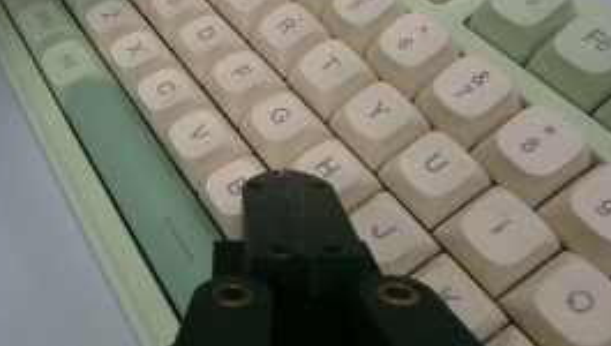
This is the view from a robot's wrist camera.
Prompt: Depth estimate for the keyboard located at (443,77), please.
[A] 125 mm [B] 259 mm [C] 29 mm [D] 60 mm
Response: [A]

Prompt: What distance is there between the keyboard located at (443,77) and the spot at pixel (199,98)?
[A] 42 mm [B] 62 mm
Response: [B]

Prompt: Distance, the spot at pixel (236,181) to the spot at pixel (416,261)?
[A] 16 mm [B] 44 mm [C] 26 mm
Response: [B]

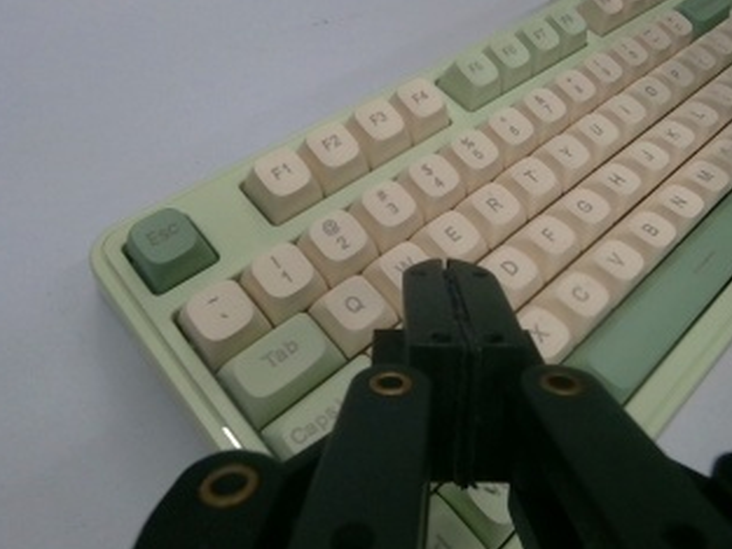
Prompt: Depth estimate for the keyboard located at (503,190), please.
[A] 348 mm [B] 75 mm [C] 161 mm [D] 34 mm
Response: [C]

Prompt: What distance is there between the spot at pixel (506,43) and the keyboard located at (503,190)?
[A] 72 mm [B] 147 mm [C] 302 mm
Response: [A]

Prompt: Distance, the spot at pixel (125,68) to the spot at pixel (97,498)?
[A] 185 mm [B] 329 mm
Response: [A]

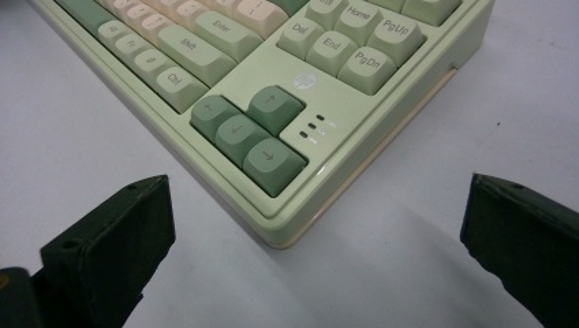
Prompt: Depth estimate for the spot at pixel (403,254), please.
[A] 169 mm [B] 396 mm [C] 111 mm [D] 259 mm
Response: [C]

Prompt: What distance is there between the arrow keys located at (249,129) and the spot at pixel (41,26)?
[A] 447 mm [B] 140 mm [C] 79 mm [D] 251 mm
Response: [D]

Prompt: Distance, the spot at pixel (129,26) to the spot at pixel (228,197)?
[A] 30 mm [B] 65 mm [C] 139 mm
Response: [C]

